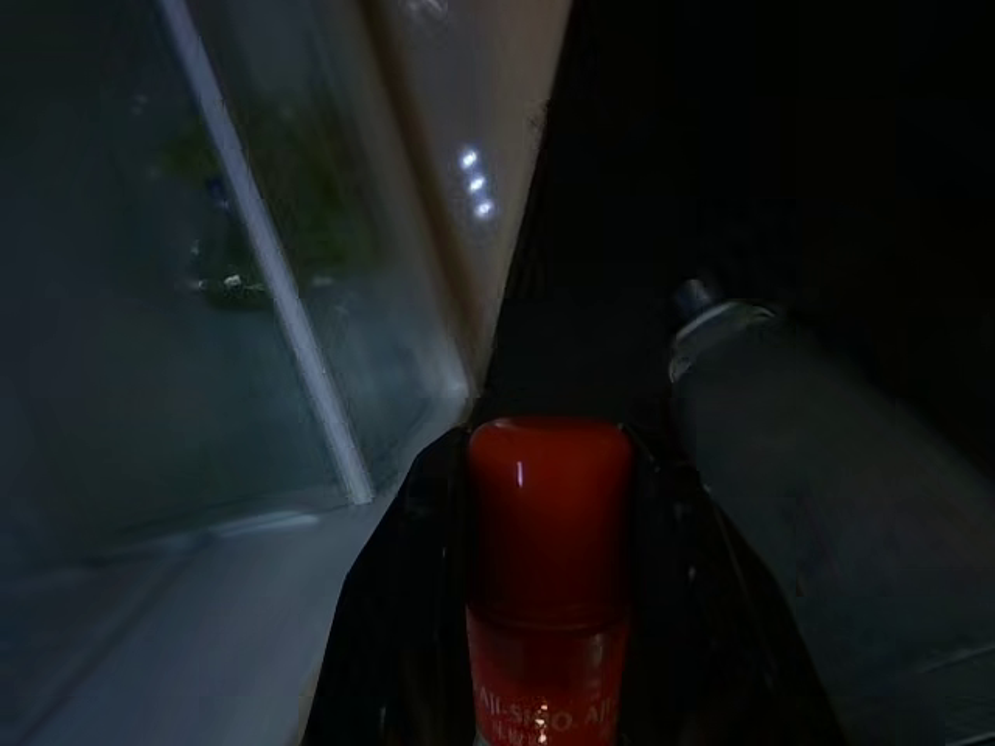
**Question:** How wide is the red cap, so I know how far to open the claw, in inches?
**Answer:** 0.8 inches.

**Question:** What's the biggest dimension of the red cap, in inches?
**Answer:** 1.1 inches.

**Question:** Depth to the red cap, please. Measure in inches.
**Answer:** 3.4 inches.

